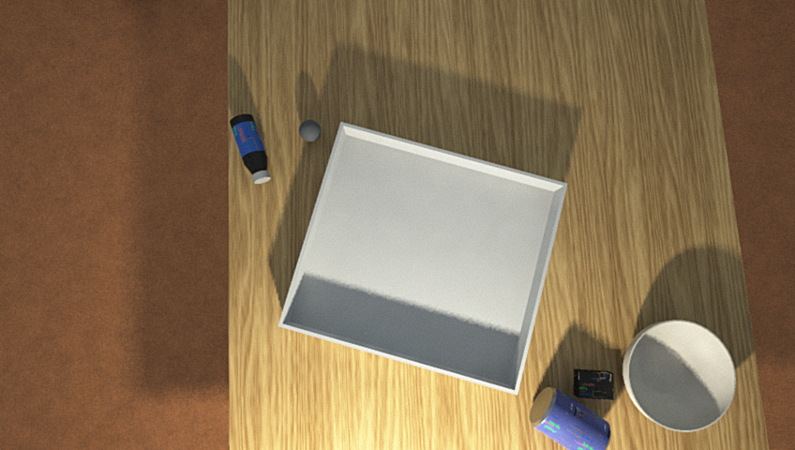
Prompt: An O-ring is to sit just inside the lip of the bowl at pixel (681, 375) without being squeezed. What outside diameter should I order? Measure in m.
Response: 0.172 metres

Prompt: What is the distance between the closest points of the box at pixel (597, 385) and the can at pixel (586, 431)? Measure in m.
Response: 0.009 metres

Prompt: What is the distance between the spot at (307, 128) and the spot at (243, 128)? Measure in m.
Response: 0.114 metres

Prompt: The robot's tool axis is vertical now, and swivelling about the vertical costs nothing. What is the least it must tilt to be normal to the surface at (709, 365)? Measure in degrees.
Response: 45°

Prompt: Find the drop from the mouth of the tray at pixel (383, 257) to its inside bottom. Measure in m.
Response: 0.049 metres

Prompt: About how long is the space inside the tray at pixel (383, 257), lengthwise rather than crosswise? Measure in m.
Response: 0.398 metres

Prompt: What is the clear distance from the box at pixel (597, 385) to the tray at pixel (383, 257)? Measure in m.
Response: 0.101 metres

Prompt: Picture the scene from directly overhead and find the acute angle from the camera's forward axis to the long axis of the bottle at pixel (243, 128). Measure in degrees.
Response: 23°

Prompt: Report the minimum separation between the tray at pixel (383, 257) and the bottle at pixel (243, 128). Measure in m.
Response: 0.099 metres

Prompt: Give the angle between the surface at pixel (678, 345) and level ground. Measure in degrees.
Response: 28°

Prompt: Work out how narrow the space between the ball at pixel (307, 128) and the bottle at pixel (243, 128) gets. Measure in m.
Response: 0.069 metres

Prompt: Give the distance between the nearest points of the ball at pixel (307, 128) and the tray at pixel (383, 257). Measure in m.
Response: 0.037 metres

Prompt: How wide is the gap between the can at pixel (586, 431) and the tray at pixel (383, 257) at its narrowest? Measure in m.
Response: 0.047 metres

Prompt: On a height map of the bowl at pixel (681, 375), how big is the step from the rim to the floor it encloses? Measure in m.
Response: 0.058 metres

